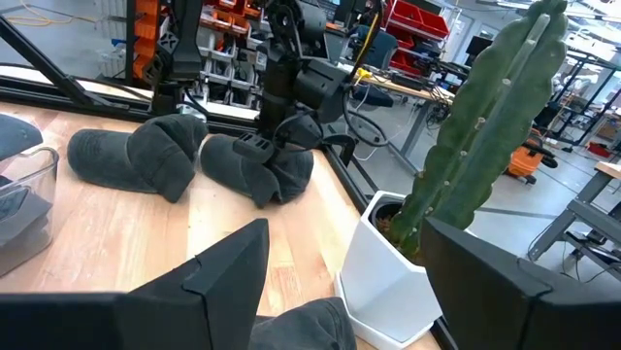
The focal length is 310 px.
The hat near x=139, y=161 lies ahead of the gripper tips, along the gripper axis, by 33.4 centimetres.
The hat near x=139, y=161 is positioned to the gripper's left.
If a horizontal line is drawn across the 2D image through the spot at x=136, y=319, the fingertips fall above it.
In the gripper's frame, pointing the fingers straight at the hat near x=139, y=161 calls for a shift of 26.4 centimetres left and 8.2 centimetres down.
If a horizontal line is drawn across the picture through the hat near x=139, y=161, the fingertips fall below it.
